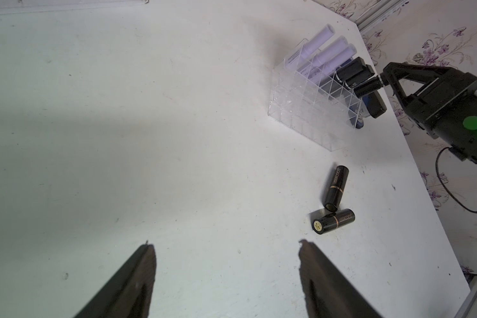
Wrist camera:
Q1. If you covered the half of the photo that doesn't show the black lipstick tube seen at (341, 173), which half would stay visible, right or left?
A1. right

Q2. Which direction, left or right, would a camera pan that heads toward the black lipstick tube?
A2. right

